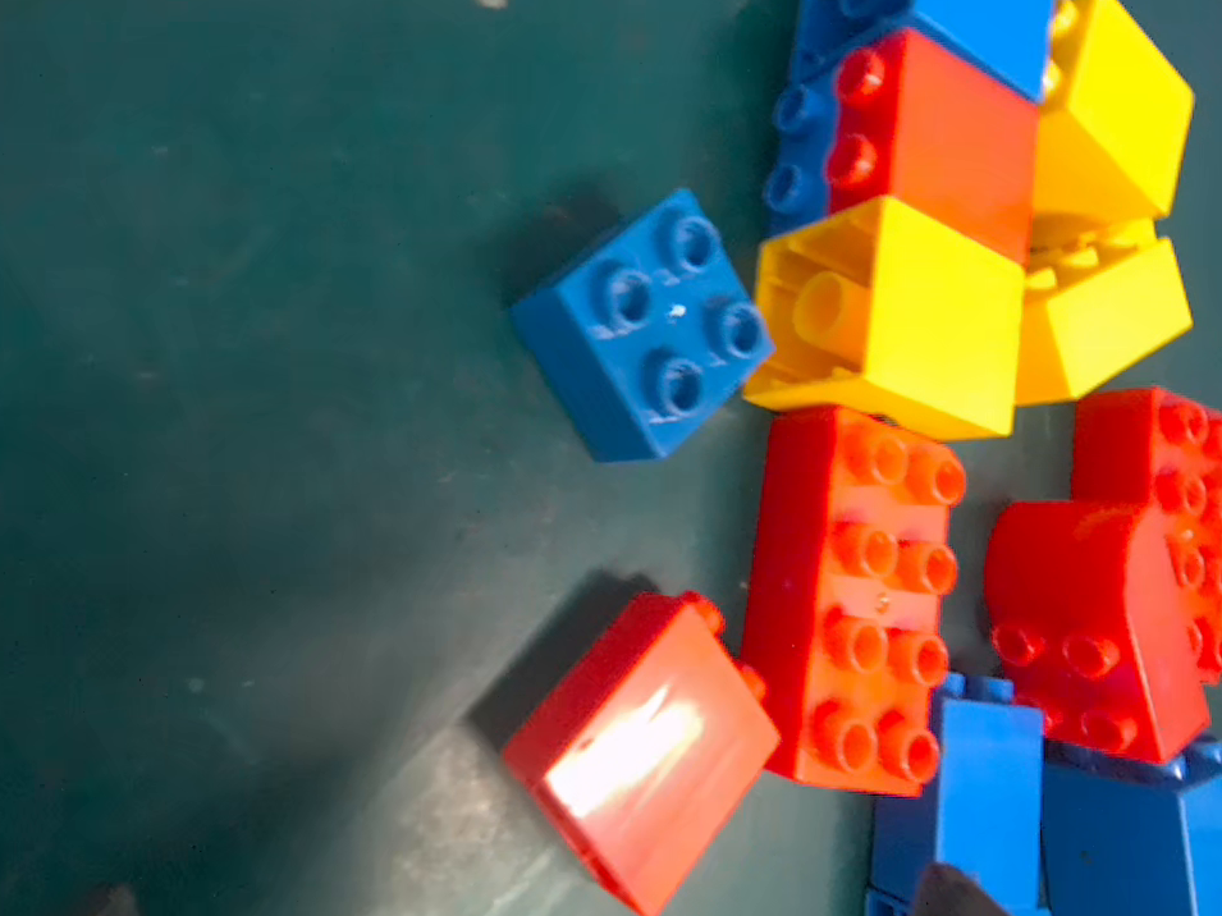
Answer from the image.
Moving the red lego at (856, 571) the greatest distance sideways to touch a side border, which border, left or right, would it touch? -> Left.
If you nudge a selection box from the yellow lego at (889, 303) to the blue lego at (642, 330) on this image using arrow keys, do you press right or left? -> Left.
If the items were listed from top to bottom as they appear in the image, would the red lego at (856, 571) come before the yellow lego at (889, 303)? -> No.
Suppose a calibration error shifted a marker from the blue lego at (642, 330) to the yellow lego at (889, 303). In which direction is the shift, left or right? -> Right.
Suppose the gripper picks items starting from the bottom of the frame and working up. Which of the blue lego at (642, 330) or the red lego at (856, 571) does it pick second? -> The blue lego.
